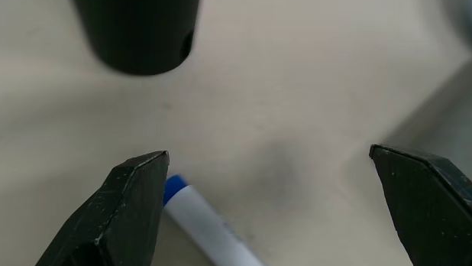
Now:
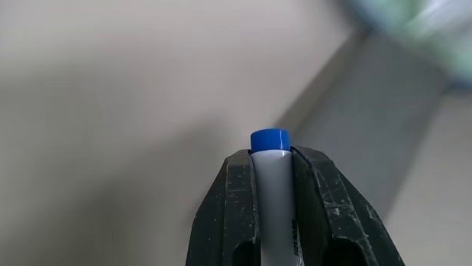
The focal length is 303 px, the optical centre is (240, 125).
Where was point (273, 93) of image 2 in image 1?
[412, 96]
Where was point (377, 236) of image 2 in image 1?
on the gripper
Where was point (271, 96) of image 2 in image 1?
[410, 98]
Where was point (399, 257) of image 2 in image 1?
on the gripper
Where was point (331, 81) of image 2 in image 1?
[462, 96]
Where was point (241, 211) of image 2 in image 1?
on the gripper
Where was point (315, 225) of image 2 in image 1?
on the gripper
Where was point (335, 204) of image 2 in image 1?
on the gripper
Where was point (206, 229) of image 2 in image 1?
on the gripper
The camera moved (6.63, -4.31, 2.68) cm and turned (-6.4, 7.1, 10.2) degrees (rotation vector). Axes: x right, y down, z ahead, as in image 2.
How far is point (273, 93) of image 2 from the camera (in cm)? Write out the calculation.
Match in image 1: (412, 96)
Lens distortion: small
Corrected for the turn = (412, 96) rotated by (6.4, -7.1, -10.2) degrees = (358, 38)
Shift in x = 358 - 273 = 85 px
Pixels from centre = 358 - 240 = 118 px
Depth = (focal length * move right - pixels from centre * move ahead) / shift = (303 * 6.63 - 118 * 2.68) / 85 = (2008.89 - 316.24) / 85 = 1692.65 / 85 = 19.9 cm
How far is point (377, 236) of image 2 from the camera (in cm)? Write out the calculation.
Match in image 1: it moves with the camera, so can't triangulate
Depth by eye ~ 6.2 cm
